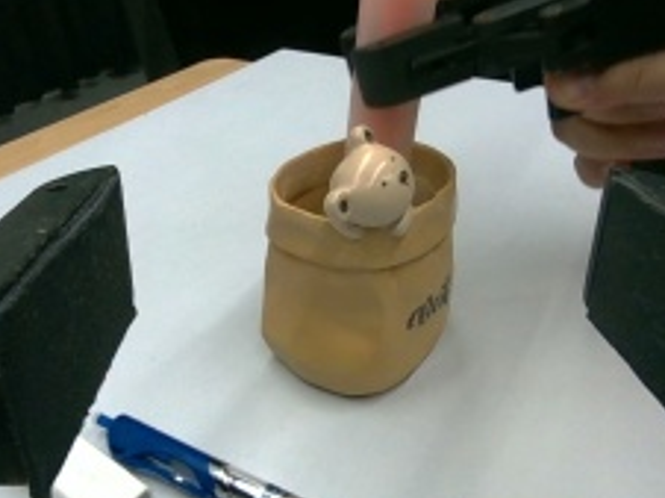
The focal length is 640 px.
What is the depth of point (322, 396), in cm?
25.6
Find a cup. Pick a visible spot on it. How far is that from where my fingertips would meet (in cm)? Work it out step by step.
Where the fingertips would meet: pixel (371, 247), depth ~ 11.2 cm
Cup: pixel (360, 304), depth ~ 23.1 cm
Forward = object depth - fingertip depth = 23.1 - 11.2 = 11.9 cm
Right of the fingertips ~ 0.7 cm
Down from the fingertips ~ 2.3 cm
Total distance = sqrt(forward**2 + right**2 + down**2) = sqrt(11.9**2 + 0.7**2 + 2.3**2) = 12.1 cm
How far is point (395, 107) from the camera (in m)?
0.239
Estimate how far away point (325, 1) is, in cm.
124.0
